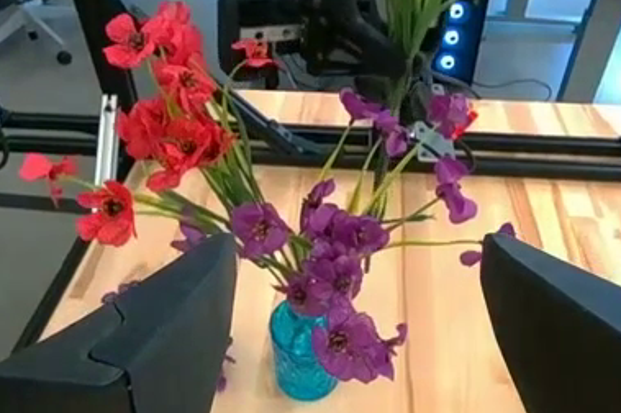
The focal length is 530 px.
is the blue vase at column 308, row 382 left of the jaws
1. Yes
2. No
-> 1. Yes
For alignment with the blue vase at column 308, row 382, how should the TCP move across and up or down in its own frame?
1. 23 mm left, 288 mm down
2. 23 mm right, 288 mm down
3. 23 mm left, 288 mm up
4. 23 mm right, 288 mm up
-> 1. 23 mm left, 288 mm down
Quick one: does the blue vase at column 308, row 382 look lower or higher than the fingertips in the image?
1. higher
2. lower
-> 2. lower
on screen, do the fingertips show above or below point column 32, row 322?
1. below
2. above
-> 2. above
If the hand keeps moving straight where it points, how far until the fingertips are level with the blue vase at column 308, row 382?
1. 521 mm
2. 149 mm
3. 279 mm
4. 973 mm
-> 3. 279 mm
